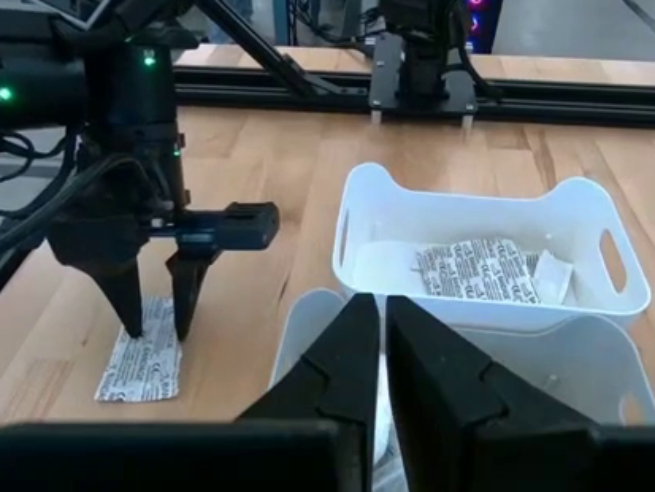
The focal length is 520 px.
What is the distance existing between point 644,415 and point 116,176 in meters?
0.321

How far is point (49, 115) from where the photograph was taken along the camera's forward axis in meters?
0.275

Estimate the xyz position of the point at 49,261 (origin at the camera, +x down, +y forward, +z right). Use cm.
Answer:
(1.3, 44.9, -24.1)

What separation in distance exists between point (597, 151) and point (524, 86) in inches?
5.16

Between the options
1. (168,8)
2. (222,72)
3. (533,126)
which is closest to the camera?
(168,8)

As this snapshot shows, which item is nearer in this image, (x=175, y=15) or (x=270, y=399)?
(x=270, y=399)

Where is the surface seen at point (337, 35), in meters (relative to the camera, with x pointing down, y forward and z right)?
(-1.235, 2.983, 0.056)

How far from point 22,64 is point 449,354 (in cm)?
27.0

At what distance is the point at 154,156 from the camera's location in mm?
314

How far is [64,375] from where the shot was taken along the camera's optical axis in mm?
366

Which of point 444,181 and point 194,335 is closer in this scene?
point 194,335

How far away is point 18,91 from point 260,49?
367 millimetres

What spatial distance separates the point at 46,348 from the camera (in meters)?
0.383

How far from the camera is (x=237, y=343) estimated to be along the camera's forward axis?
383mm

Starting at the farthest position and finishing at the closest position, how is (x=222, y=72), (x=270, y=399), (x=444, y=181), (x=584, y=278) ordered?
(x=222, y=72) → (x=444, y=181) → (x=584, y=278) → (x=270, y=399)

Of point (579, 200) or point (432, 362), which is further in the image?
point (579, 200)

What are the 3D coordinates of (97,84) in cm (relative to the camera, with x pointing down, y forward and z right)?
(-9.3, 29.7, -13.3)

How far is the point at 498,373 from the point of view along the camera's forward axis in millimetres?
71

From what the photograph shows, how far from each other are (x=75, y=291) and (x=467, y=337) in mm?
311

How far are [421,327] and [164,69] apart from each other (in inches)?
10.96

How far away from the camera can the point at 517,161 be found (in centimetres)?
54.9

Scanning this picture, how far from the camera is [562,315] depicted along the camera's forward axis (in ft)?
0.986

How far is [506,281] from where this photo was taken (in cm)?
40.6
